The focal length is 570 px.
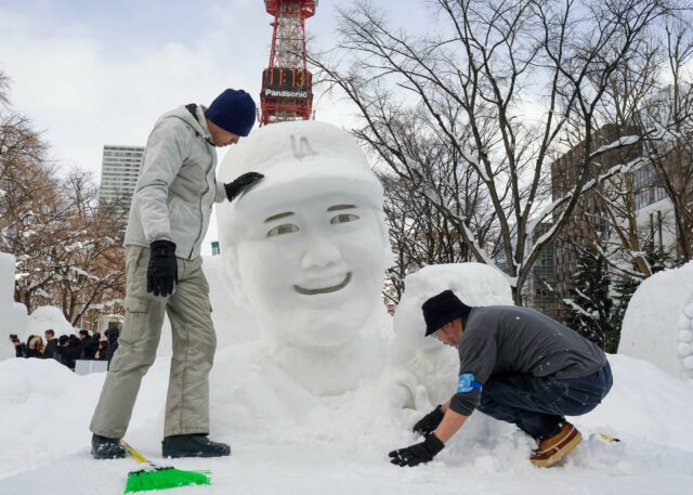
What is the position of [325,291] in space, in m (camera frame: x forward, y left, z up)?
(3.32, 0.12, -0.26)

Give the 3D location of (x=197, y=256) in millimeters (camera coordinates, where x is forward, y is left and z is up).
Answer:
(2807, 739, -43)

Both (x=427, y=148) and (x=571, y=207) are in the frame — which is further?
(x=427, y=148)

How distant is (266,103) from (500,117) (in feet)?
116

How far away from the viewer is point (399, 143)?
10.9 metres

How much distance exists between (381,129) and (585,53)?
3674 millimetres

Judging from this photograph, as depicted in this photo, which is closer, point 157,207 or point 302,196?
point 157,207

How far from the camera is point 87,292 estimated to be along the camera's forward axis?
2420cm

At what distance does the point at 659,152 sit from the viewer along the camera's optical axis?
42.5 ft

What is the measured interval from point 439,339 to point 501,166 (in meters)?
9.20

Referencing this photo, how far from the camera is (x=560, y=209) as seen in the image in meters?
14.3

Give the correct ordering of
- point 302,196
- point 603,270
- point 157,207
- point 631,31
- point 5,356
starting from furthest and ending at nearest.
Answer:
1. point 603,270
2. point 5,356
3. point 631,31
4. point 302,196
5. point 157,207

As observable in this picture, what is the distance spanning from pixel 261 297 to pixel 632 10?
8.08m

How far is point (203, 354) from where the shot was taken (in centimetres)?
272

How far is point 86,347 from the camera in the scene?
9.58m

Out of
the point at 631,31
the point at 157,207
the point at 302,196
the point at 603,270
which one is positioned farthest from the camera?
the point at 603,270

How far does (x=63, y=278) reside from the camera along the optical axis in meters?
21.2

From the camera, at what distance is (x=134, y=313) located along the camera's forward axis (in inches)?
101

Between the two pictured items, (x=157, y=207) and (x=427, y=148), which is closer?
(x=157, y=207)

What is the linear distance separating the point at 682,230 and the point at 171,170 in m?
12.3

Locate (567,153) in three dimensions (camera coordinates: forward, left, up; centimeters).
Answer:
(1309, -513, 218)

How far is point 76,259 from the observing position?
888 inches

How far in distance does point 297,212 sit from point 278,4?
158 ft
